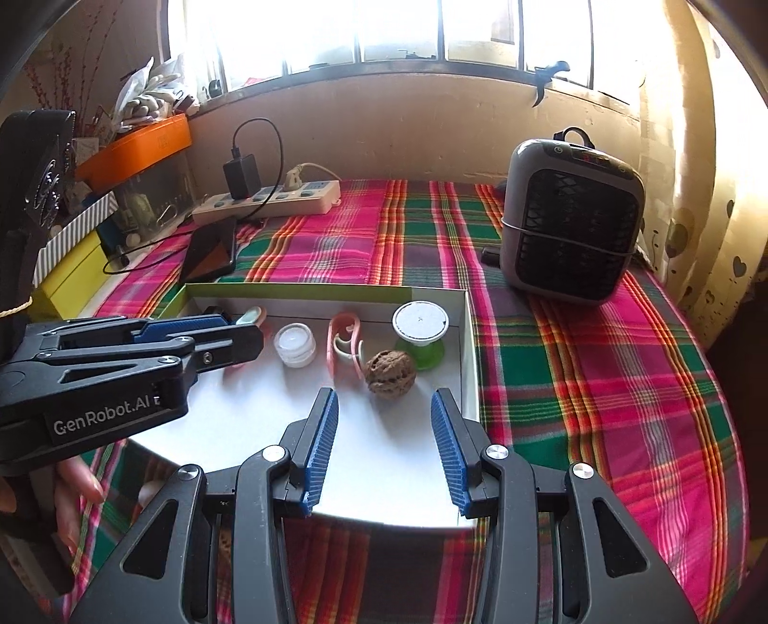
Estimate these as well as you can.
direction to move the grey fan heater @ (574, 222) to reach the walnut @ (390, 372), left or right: left
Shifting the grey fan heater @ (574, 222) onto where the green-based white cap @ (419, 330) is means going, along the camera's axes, 12.0 cm left, 7.9 cm down and 0.2 cm back.
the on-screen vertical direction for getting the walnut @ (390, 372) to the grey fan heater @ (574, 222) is up
